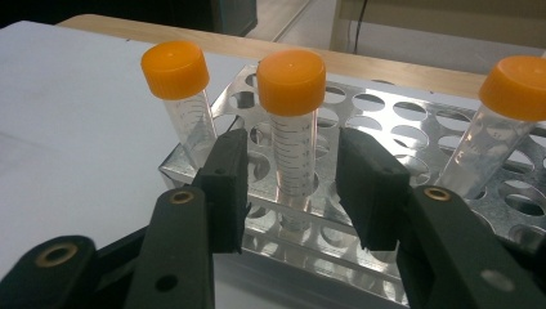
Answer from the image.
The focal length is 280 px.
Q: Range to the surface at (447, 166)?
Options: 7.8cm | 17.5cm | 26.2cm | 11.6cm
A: 11.6cm
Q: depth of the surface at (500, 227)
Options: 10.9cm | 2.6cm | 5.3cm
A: 10.9cm
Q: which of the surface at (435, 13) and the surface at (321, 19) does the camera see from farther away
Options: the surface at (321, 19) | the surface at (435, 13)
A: the surface at (321, 19)
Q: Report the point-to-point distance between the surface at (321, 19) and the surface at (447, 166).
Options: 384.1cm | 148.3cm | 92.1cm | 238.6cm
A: 238.6cm
